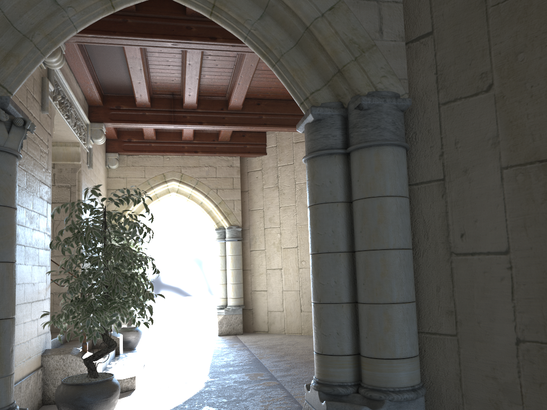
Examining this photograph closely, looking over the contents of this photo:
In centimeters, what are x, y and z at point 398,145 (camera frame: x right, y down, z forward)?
(56, -36, 211)

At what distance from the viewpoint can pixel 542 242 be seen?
1.78 metres

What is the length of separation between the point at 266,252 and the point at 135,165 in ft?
8.31

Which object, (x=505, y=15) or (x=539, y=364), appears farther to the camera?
(x=505, y=15)

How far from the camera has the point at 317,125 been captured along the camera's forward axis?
2251mm

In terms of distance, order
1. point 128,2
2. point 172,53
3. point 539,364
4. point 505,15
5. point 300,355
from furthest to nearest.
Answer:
point 300,355 → point 172,53 → point 128,2 → point 505,15 → point 539,364

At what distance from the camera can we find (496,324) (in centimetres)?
189

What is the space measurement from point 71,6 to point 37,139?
1973 mm

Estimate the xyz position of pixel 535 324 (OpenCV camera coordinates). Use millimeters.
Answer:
(987, 367, 1782)

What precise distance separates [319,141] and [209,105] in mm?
4338

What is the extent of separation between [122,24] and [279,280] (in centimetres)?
470

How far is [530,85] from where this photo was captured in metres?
1.83

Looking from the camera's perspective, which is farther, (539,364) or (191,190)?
(191,190)

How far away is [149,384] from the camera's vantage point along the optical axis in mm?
4332

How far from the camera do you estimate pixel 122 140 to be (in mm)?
7461

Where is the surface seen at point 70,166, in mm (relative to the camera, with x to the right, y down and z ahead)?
(-2331, -693, 5442)

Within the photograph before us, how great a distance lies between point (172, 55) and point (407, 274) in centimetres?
401

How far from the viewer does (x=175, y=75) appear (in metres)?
5.57

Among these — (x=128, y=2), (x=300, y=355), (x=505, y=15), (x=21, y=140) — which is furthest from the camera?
(x=300, y=355)

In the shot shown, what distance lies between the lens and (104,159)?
7294 millimetres

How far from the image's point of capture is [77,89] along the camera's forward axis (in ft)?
17.4

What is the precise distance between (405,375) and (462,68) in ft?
4.39

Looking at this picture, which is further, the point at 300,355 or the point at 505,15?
the point at 300,355
